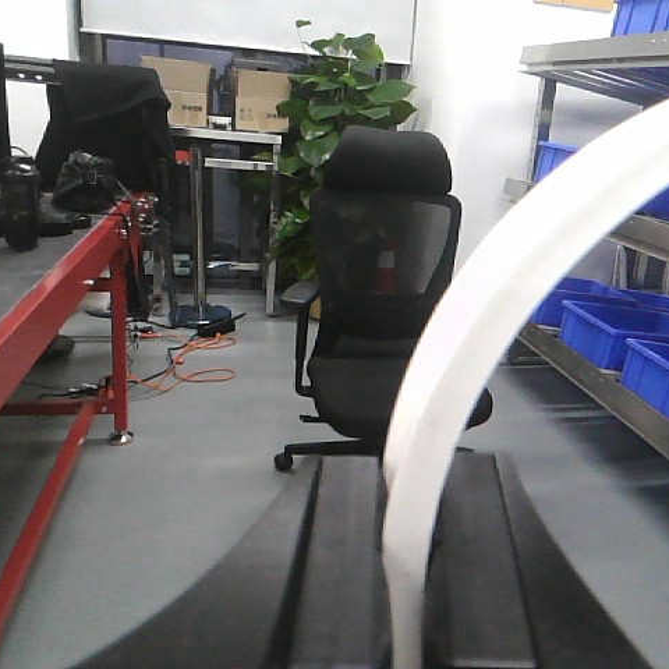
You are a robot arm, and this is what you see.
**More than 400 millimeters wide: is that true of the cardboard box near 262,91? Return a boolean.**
false

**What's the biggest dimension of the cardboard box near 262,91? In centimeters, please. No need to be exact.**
approximately 27 centimeters

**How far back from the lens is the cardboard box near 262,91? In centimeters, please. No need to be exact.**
approximately 324 centimeters

